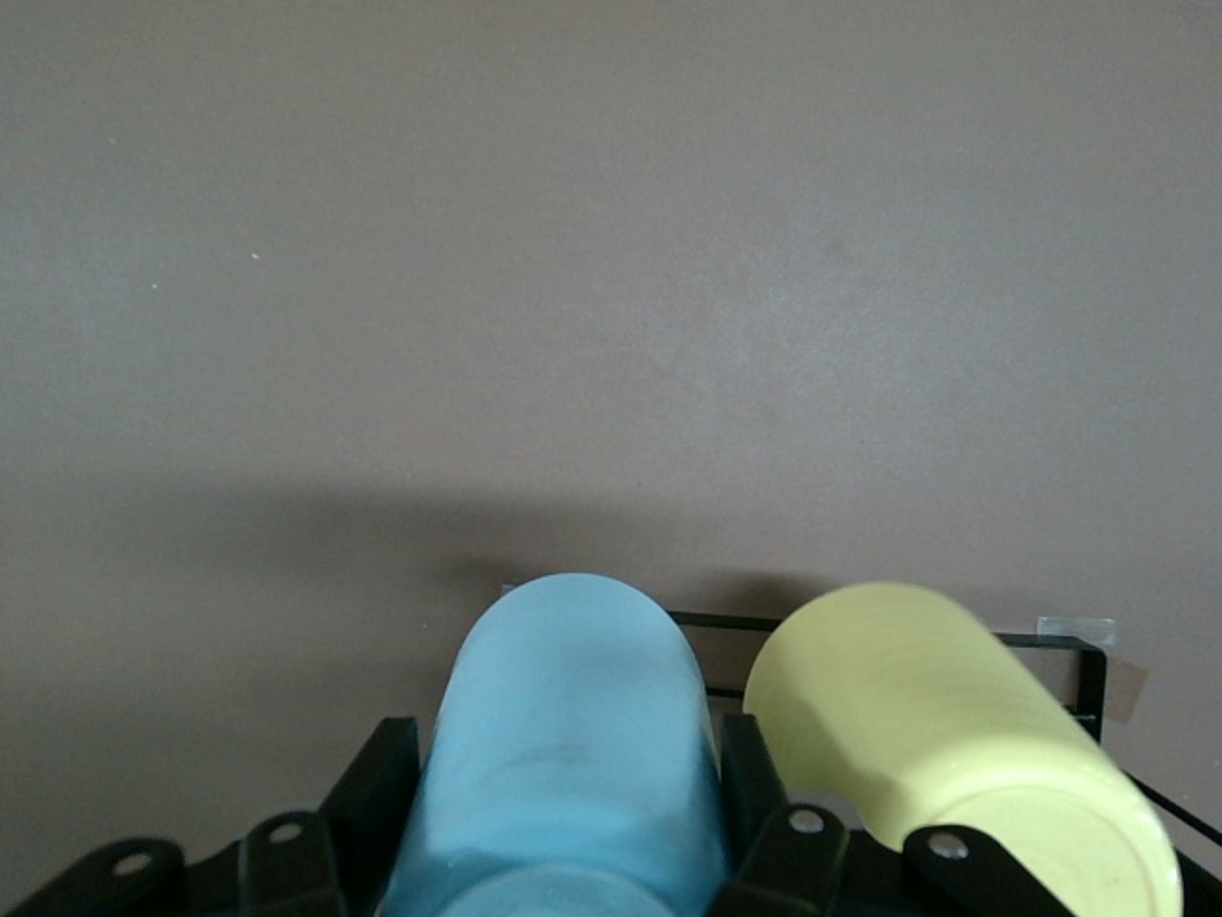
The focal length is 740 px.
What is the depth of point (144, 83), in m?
0.274
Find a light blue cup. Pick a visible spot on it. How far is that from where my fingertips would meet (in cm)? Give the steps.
Where the fingertips would meet: at (570, 746), depth ≈ 16.4 cm
Light blue cup: at (568, 763), depth ≈ 12.3 cm
Ahead = object depth - fingertip depth = 12.3 - 16.4 = -4.1 cm
Right of the fingertips ≈ 0.2 cm
Down from the fingertips ≈ -1.3 cm
Straight-line distance = sqrt(ahead^2 + right^2 + down^2) = sqrt((-4.1)^2 + 0.2^2 + (-1.3)^2) = 4.3 cm
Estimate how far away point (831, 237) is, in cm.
28.1
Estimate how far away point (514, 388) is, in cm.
28.2
